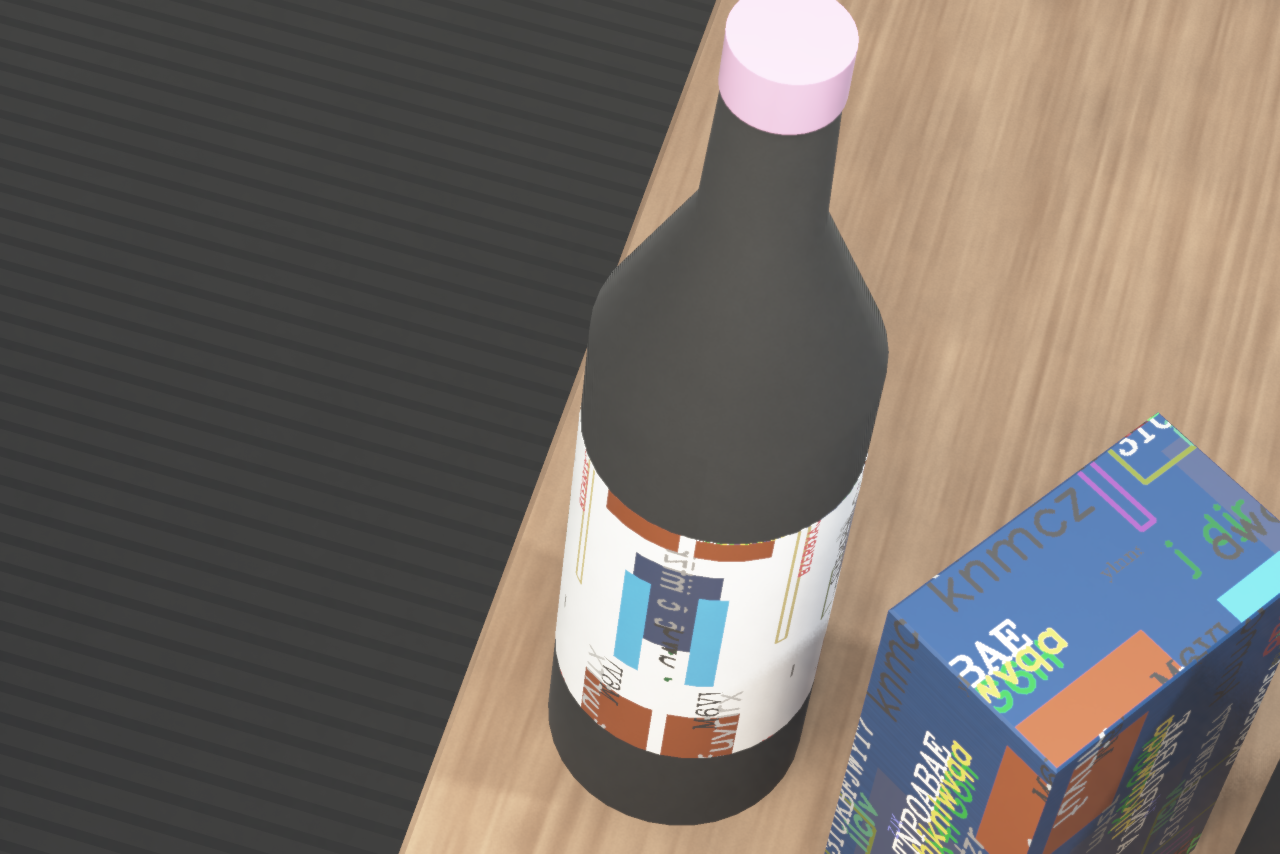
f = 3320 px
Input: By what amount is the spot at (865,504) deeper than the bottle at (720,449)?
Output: about 22.4 centimeters
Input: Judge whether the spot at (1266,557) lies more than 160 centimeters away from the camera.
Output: no
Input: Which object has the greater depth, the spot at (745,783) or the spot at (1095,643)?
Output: the spot at (745,783)
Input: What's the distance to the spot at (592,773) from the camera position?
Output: about 96.1 centimeters
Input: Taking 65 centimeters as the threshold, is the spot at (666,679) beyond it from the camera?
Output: yes
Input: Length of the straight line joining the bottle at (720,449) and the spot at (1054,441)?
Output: about 26.9 centimeters
